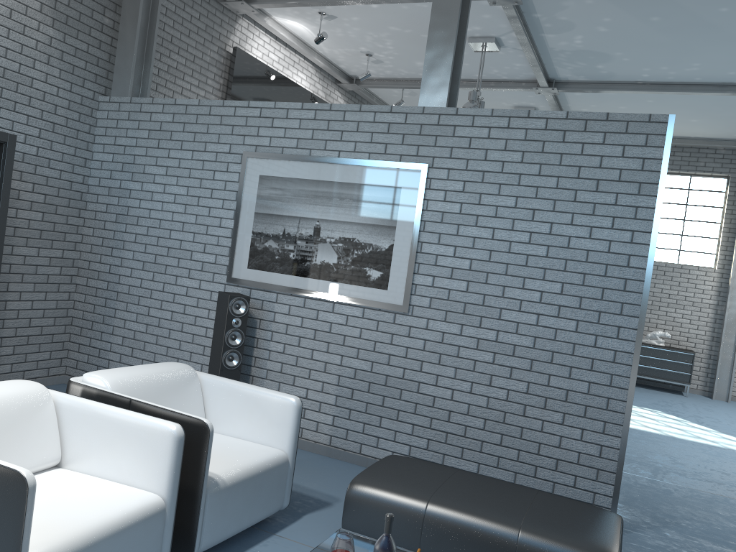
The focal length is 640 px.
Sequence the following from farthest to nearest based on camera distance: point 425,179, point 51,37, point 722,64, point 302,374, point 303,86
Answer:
1. point 303,86
2. point 722,64
3. point 51,37
4. point 302,374
5. point 425,179

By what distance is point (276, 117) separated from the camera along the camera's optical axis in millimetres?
4772

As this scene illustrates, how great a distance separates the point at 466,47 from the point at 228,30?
269cm

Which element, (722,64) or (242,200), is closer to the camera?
(242,200)

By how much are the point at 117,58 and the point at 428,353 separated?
3677mm

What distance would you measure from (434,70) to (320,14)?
10.2 feet

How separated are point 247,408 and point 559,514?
1.67 metres

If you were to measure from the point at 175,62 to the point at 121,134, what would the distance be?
128 cm

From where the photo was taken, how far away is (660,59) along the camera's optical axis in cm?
692

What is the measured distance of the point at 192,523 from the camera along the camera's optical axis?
8.85 ft

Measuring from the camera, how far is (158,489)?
8.44 ft

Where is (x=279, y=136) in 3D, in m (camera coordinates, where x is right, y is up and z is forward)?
(-0.66, 1.04, 4.75)

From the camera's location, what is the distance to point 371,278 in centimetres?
441

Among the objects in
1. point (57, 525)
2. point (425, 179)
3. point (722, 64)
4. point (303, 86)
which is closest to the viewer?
point (57, 525)

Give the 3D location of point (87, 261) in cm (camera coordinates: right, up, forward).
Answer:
(-241, 13, 548)

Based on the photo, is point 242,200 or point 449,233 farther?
point 242,200

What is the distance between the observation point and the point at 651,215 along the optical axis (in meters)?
3.74

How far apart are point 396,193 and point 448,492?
6.73 feet

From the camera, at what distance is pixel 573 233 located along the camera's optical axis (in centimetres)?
391

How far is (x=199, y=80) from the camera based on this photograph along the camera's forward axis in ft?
21.7

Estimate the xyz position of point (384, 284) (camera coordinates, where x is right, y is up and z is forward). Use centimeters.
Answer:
(11, -6, 438)

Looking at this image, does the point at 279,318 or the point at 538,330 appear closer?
the point at 538,330

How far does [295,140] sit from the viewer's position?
15.4ft
